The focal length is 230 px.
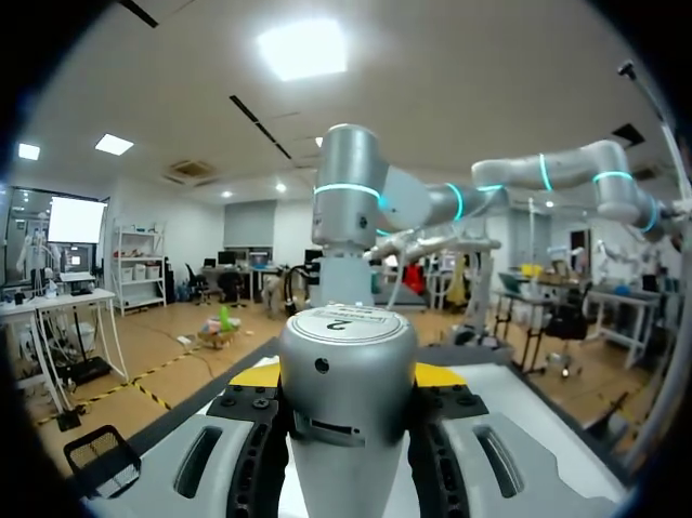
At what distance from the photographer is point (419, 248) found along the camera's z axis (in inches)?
56.70

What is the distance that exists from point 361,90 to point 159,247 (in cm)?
480.2

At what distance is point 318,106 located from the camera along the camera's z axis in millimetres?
2091

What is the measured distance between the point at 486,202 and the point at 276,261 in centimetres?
525.9

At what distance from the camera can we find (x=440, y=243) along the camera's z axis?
137.5 centimetres

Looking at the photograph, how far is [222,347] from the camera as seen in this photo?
2.190 meters

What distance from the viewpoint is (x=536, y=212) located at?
381.6 cm

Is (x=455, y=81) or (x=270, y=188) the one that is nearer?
(x=455, y=81)

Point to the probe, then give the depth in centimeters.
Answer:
[349, 410], 6.3 centimeters

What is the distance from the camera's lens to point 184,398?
112.7cm

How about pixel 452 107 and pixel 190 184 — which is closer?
pixel 452 107

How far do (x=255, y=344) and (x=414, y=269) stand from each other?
3.043m

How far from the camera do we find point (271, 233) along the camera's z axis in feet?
17.491

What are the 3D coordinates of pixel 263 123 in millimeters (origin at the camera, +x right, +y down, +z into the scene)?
(-1013, -1663, 2332)

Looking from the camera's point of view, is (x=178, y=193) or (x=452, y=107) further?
(x=178, y=193)

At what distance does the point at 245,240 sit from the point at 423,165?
438.2 cm

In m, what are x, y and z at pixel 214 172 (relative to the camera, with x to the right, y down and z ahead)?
(-2.474, -1.650, 3.608)

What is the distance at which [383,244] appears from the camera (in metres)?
1.568
